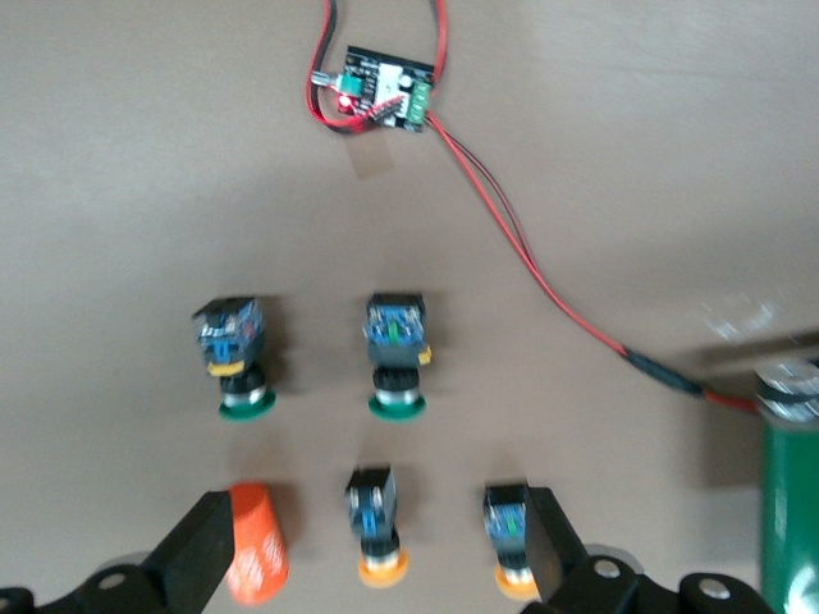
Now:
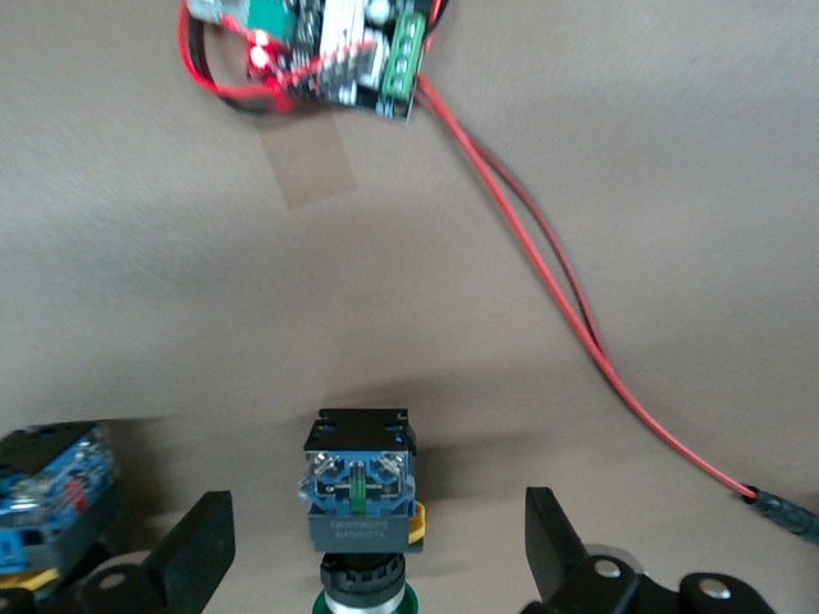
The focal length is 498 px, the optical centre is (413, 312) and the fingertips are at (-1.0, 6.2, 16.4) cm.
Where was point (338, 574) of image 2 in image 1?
[382, 378]
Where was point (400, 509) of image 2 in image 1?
[415, 344]
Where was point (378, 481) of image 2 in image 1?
[403, 327]
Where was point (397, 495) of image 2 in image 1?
[414, 336]
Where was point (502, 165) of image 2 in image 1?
[472, 156]
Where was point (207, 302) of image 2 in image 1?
[314, 230]
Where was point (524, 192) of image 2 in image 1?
[484, 170]
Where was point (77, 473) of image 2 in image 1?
[249, 320]
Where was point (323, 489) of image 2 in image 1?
[375, 330]
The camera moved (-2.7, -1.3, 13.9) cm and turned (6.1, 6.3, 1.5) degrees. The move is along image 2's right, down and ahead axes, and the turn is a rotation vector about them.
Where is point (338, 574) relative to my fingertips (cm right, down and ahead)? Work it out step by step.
Match in image 1: (382, 378)
Lens distortion: small
Without the rotation = (382, 378) rotated by (-6.1, -6.3, -1.5) degrees = (328, 436)
Shift in y = 436 - 574 = -138 px
Pixels from centre = 436 - 312 = 124 px
Depth = (focal length × move down - pixels from centre × move ahead) / shift = (498 × (-1.3) - 124 × 13.9) / (-138) = (-647.4 - 1723.6) / (-138) = -2371 / (-138) = 17.2 cm
Right of the camera ≈ -2.6 cm
Down from the camera ≈ 9.2 cm
Offset = (right, down, depth) - fingertips = (-2.6, 9.2, 17.2) - (-1.0, 6.2, 16.4) = (-1.6, 3.0, 0.8) cm
Is that point where the fingertips would close? no
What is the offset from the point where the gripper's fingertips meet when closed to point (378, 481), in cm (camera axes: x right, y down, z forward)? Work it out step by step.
Match in image 1: (403, 327)
Lens distortion: small
Without the rotation = (403, 327) rotated by (-6.1, -6.3, -1.5) degrees = (349, 382)
Shift in y = 382 - 481 = -99 px
Pixels from centre = 382 - 312 = 70 px
Depth = (focal length × move down - pixels from centre × move ahead) / shift = (498 × (-1.3) - 70 × 13.9) / (-99) = (-647.4 - 973) / (-99) = -1620.4 / (-99) = 16.4 cm
Right of the camera = (x - centre x) × depth / focal length = (378 - 413) × 16.4 / 498 = -1.2 cm
Down from the camera = (y - centre y) × depth / focal length = (481 - 312) × 16.4 / 498 = 5.6 cm
Offset = (right, down, depth) - fingertips = (-1.2, 5.6, 16.4) - (-1.0, 6.2, 16.4) = (-0.2, -0.6, 0.0) cm
Is that point where the fingertips would close? yes
